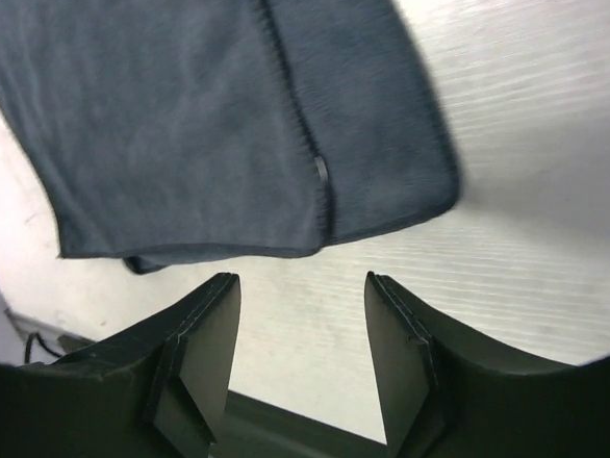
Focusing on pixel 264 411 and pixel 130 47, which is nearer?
pixel 130 47

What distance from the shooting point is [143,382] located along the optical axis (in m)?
0.063

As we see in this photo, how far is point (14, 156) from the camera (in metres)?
0.393

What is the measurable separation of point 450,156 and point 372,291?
0.066 meters

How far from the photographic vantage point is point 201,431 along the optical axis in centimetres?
9.8

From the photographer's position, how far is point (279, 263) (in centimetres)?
25.2

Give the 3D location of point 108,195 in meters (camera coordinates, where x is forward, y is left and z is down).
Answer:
(0.312, 0.151, -0.026)

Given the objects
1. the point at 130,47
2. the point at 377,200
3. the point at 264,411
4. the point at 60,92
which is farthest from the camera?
the point at 264,411

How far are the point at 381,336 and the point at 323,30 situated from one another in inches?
4.76

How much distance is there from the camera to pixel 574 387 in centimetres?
4.0

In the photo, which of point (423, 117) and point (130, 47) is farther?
point (130, 47)

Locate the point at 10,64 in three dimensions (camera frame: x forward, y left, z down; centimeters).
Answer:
(30.0, 21.9, -12.3)

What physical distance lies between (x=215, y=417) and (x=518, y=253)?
131mm

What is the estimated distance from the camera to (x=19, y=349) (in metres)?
0.703

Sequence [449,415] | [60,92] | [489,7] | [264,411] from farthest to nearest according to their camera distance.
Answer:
[264,411]
[60,92]
[489,7]
[449,415]

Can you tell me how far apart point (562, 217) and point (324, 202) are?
0.100m

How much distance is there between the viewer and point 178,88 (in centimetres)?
22.0

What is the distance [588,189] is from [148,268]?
1.008 ft

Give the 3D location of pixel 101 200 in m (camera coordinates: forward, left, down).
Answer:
(0.323, 0.162, -0.023)

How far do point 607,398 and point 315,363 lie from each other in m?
0.256

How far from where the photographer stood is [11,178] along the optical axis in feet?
1.381

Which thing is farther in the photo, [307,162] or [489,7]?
[307,162]

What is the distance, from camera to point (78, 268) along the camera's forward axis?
0.434m
